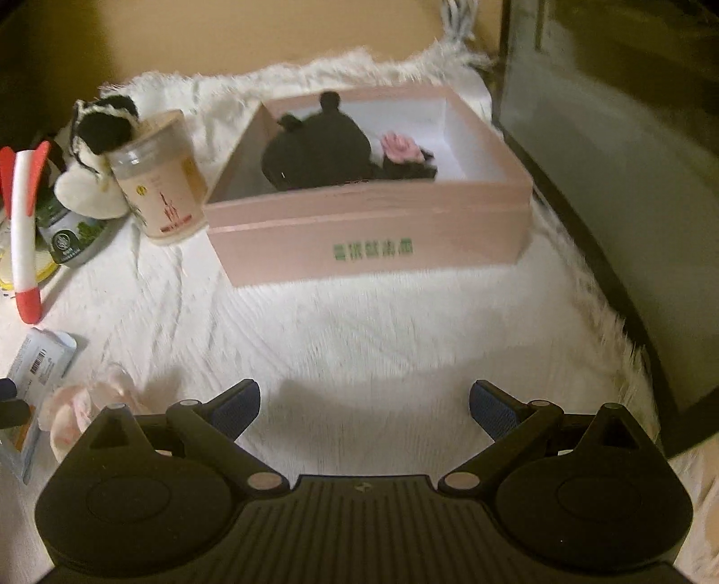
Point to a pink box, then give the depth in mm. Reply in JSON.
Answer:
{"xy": [369, 234], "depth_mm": 177}

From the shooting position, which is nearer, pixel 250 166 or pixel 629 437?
pixel 629 437

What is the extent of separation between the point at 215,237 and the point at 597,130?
247mm

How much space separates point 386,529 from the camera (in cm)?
4.5

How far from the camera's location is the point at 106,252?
0.824ft

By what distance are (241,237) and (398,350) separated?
104mm

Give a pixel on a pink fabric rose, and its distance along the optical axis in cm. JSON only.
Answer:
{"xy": [398, 147], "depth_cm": 25.4}

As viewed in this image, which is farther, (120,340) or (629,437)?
(120,340)

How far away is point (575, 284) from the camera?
0.184 meters

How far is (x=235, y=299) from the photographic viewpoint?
0.198m

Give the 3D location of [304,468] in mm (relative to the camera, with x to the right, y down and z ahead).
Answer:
(-27, 69, 133)

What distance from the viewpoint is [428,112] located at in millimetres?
296

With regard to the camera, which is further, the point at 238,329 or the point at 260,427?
the point at 238,329

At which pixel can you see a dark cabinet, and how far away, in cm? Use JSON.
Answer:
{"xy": [607, 135], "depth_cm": 14.8}

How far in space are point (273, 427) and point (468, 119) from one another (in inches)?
10.74

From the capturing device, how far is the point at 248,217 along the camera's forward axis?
0.166 metres

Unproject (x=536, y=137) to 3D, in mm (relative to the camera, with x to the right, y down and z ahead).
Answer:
(144, -146, 230)

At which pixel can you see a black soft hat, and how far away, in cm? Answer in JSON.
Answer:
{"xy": [315, 153], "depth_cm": 23.7}

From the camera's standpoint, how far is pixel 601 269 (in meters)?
0.170

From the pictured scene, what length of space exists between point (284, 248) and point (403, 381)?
0.318ft

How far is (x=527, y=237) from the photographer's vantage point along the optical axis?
217 mm
